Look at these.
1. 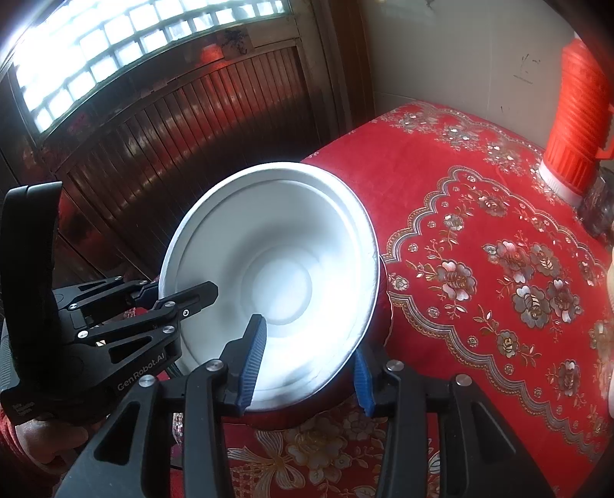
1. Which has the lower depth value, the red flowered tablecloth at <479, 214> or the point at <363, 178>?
The red flowered tablecloth at <479, 214>
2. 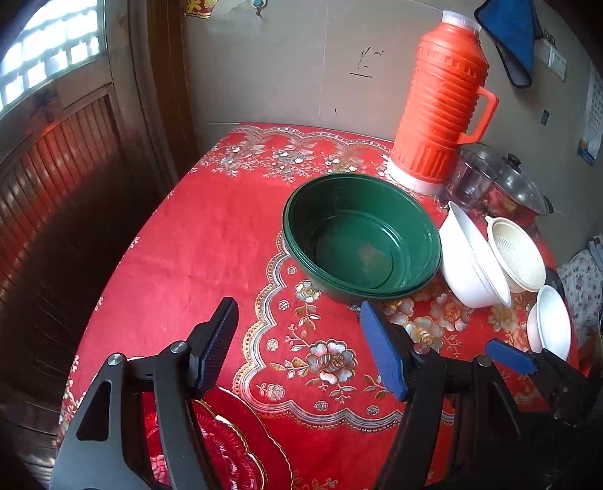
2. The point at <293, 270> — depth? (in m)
0.266 meters
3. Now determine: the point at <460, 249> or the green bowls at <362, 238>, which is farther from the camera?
The green bowls at <362, 238>
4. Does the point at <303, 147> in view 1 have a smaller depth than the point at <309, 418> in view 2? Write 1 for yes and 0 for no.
0
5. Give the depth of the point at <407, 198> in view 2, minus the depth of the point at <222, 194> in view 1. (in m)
0.104 meters
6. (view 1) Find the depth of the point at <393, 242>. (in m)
0.246 meters
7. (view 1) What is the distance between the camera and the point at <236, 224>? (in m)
0.175 meters
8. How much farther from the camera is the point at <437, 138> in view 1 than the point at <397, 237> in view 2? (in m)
0.067 meters
